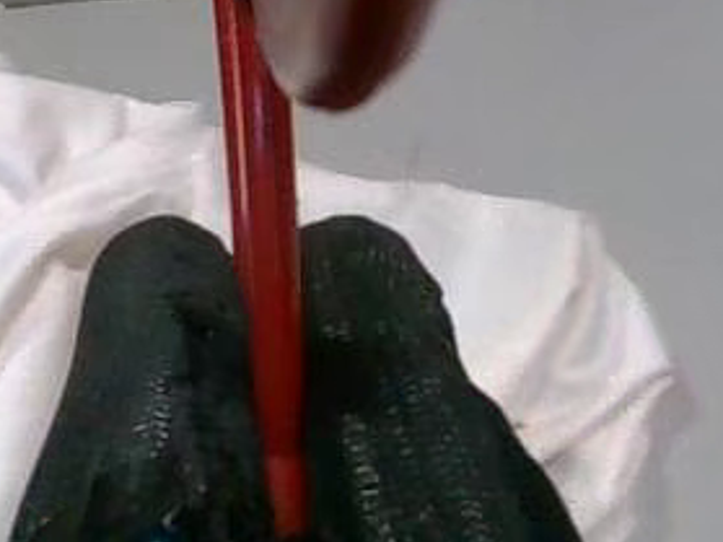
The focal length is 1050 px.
Depth comparison of the spot at <537, 247> and the spot at <104, 330>: the farther is the spot at <537, 247>.
As far as I can tell, the spot at <198, 309> is 0.074 m from the camera.
From the viewpoint of this photo, the spot at <343, 291> is 0.078 m away.
The distance between the lens and the spot at <99, 289> is 0.077 m.
The distance from the camera to the spot at <294, 325> is 0.074 m.
The direct distance between the spot at <198, 309> and the spot at <537, 247> works out to 0.288 m.
The camera sees the spot at <37, 491> at a depth of 0.065 m.
Straight-line distance, the spot at <99, 289> to the spot at <343, 291>: 0.018 m.
